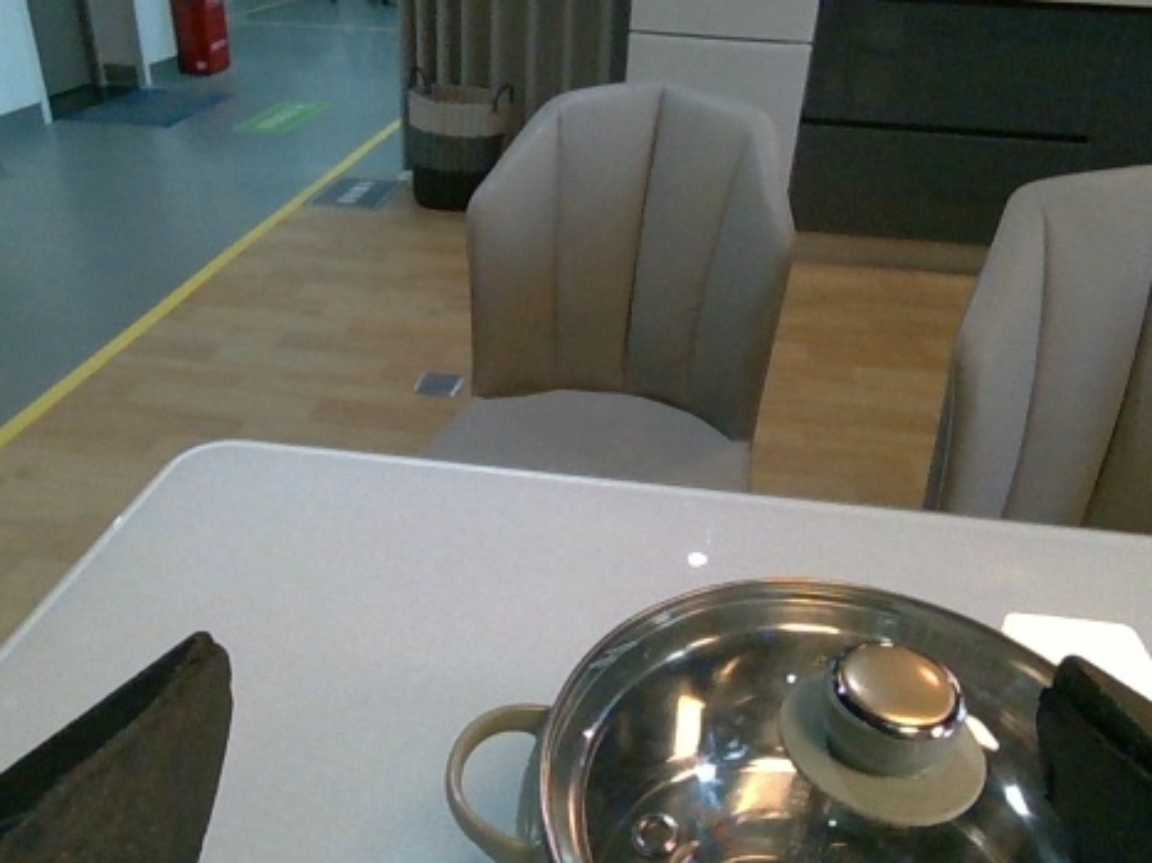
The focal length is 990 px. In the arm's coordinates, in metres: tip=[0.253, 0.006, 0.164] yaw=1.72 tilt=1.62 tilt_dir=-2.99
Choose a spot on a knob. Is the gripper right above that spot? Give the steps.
Knob: pixel (891, 701)
Spot straight below the gripper: below the image
Error right in the image ≈ 0.110 m
Error up in the image ≈ 0.169 m
Image right, in the arm's axes = (cos(yaw), sin(yaw)) = (cos(1.72), sin(1.72)) = (-0.149, 0.989)
Image up, in the arm's axes = (-sin(yaw), cos(yaw)) = (-0.989, -0.149)
Move = error right * image right + error up * image up = 0.110 * (-0.149, 0.989) + 0.169 * (-0.989, -0.149) = (-0.184, 0.084) m
Goal = tip + move = (0.253, 0.006) + (-0.184, 0.084) = (0.069, 0.090) m
Length of the move = sqrt((-0.184)^2 + 0.084^2) = 0.202 m
Lined up (within 0.02 m)? 0.202 >= 0.02, so no
